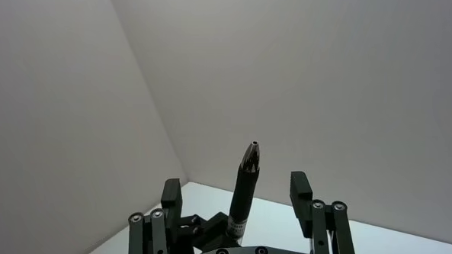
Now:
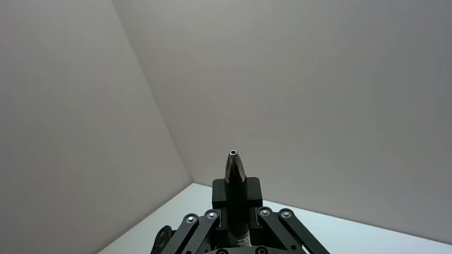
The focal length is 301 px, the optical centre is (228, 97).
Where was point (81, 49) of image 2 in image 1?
[80, 51]
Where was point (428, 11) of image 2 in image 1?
[409, 22]
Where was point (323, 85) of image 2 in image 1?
[313, 90]
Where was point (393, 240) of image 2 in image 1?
[378, 239]
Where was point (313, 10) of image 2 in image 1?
[304, 18]
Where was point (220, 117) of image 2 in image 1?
[215, 119]
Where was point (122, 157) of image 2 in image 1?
[118, 157]
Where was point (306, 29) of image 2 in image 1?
[298, 36]
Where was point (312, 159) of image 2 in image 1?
[303, 160]
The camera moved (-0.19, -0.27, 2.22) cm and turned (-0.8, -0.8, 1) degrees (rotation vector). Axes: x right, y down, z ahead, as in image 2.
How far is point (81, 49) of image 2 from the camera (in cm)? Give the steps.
Same point in image 1: (80, 51)
Lens distortion: small
Without the rotation = (80, 51) rotated by (0.8, 0.8, -1) degrees = (84, 50)
Parallax in x = 84 - 81 = 3 px, too small to triangulate
Depth: about 76.1 cm
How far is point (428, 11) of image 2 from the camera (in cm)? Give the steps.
Same point in image 1: (409, 22)
Lens distortion: small
Without the rotation = (409, 22) rotated by (0.8, 0.8, -1) degrees = (414, 14)
Parallax in x = 414 - 428 = -14 px
Pixels from centre = 414 - 228 = 186 px
Depth = (focal length * move right - pixels from centre * move ahead) / parallax = (301 * (-0.19) - 186 * 2.22) / (-14) = (-57.19 - 412.92) / (-14) = -470.11 / (-14) = 33.6 cm
